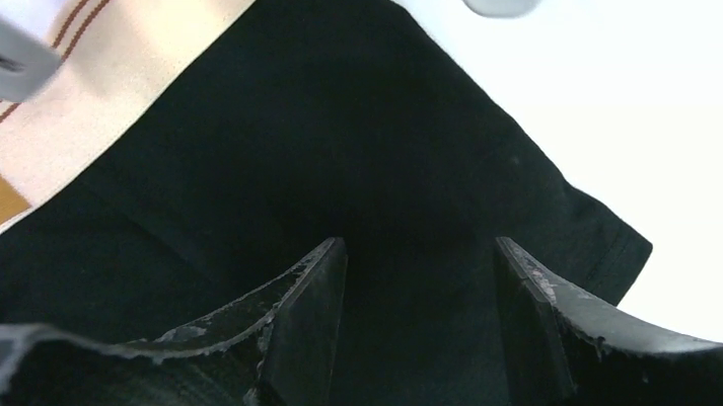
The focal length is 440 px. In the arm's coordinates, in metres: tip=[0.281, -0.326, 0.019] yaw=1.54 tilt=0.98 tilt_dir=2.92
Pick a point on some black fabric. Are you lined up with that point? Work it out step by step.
Black fabric: pixel (323, 133)
Spot straight below the gripper: (411, 245)
Error right in the picture ≈ -0.032 m
Error up in the picture ≈ 0.039 m
Picture right, in the arm's axes = (cos(yaw), sin(yaw)) = (cos(1.54), sin(1.54)) = (0.031, 1.000)
Picture up, in the arm's axes = (-sin(yaw), cos(yaw)) = (-1.000, 0.031)
Move = error right × picture right + error up × picture up = -0.032 × (0.031, 1.000) + 0.039 × (-1.000, 0.031) = (-0.040, -0.031) m
New position = tip + move = (0.281, -0.326) + (-0.040, -0.031) = (0.241, -0.357) m
Distance to move = √((-0.040)² + (-0.031)²) = 0.051 m
Lined up (within 0.02 m)? 0.051 ≥ 0.02, so no
